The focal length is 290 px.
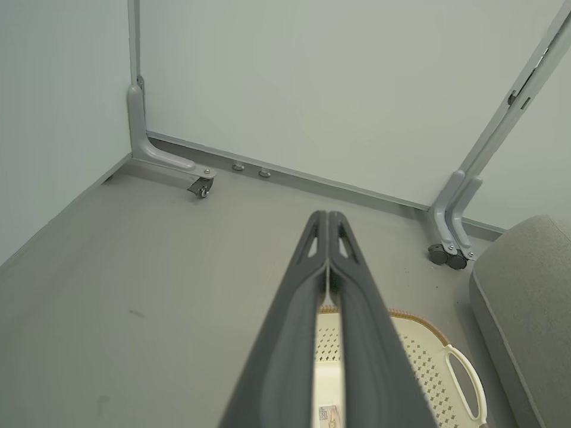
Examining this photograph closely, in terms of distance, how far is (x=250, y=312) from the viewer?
1.982 ft

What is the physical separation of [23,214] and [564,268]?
0.908 meters

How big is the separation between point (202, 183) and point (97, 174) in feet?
0.748

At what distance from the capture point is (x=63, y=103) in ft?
1.627

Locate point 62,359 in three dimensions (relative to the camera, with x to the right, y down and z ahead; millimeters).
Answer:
(-343, 225, 478)

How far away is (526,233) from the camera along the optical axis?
0.558 metres

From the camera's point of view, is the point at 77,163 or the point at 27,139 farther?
the point at 77,163

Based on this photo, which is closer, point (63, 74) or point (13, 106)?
point (13, 106)

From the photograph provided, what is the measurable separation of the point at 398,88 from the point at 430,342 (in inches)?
23.90

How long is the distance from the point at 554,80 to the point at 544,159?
0.241 meters

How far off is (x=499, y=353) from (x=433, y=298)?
207 mm

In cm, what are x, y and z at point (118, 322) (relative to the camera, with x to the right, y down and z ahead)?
(-28.9, 18.9, 53.8)

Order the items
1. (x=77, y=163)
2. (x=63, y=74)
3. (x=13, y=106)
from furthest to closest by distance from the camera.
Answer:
(x=77, y=163) → (x=63, y=74) → (x=13, y=106)

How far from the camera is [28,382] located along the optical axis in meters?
0.446

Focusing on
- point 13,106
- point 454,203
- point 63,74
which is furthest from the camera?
point 454,203

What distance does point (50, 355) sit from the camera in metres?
0.478

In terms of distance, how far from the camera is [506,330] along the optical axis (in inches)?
20.81

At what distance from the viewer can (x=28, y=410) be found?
42.0 cm

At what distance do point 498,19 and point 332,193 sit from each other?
0.642 meters

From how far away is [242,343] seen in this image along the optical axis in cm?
55.3

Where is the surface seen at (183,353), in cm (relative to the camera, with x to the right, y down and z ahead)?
(-17.2, 23.9, 52.1)

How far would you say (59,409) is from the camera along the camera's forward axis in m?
0.429
